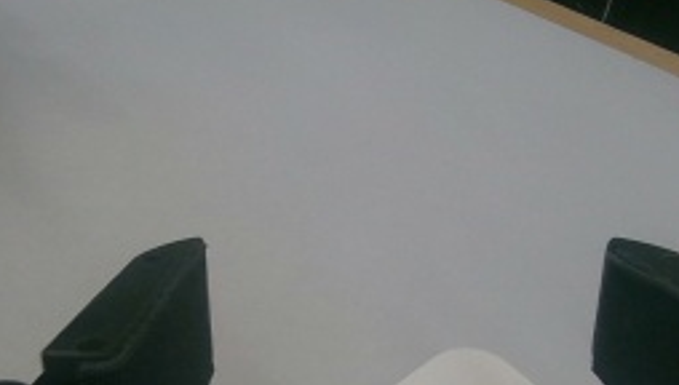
(1) How far is the spot at <386, 33> from where the picture was taken? I need it in m. Round it. Return JSON.
Solution: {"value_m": 0.45}
(2) Which is the closer of the two, the spot at <640, 306> or the spot at <479, 132>? Return JSON.
Solution: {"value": "spot at <640, 306>"}
(3) need distance the spot at <383, 175> to the spot at <640, 306>
I need it in m. Round it. Return JSON.
Solution: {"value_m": 0.21}
(4) the depth at the spot at <306, 383>? I need it in m. Round it. Return JSON.
Solution: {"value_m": 0.20}
(5) How far is the spot at <386, 33> to the spot at <479, 132>? I need it in m. Round it. Return JSON.
Solution: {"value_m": 0.14}
(6) Which is nearest the camera out of the spot at <527, 12> and the spot at <506, 378>? Return JSON.
Solution: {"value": "spot at <506, 378>"}
(7) The spot at <527, 12> to the spot at <506, 378>, how far? I need it in m. Round it. Return JSON.
Solution: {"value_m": 0.43}
